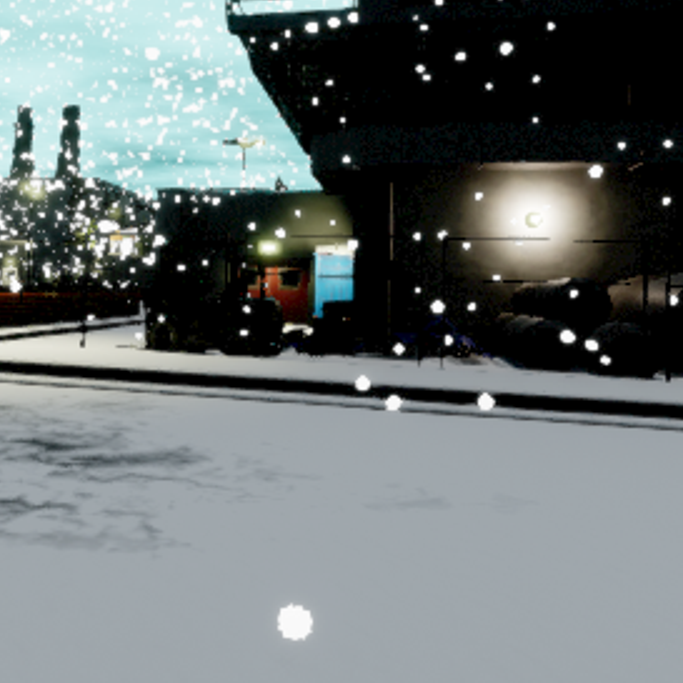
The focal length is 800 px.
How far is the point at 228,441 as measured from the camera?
25.0 ft

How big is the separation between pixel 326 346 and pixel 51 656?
1536 cm

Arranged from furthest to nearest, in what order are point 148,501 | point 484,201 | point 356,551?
point 484,201 → point 148,501 → point 356,551

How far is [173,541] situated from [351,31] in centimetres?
1790

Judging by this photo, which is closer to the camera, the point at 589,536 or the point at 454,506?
the point at 589,536

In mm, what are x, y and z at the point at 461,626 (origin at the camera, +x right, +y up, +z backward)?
(474, -1219, -3809)

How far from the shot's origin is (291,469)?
664 cm

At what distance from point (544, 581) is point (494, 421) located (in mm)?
5511

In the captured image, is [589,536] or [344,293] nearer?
[589,536]

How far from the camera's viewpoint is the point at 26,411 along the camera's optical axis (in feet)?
27.8

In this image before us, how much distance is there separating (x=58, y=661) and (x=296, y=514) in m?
2.43

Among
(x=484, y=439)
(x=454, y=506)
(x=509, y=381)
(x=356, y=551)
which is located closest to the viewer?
(x=356, y=551)

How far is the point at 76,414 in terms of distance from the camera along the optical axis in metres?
8.54

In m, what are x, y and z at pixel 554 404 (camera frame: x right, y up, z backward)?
(2.47, -0.71, -10.66)

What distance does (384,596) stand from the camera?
13.3 ft

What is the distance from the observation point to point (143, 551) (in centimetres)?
432

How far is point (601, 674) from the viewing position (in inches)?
138

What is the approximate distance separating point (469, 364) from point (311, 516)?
38.4ft

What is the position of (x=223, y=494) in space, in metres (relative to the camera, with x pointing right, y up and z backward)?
(-0.85, -1.05, -5.66)

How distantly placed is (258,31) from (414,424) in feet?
42.0

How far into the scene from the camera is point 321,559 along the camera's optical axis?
14.8 ft

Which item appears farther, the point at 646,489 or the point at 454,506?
the point at 646,489

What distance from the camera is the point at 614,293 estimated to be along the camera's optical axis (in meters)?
20.4
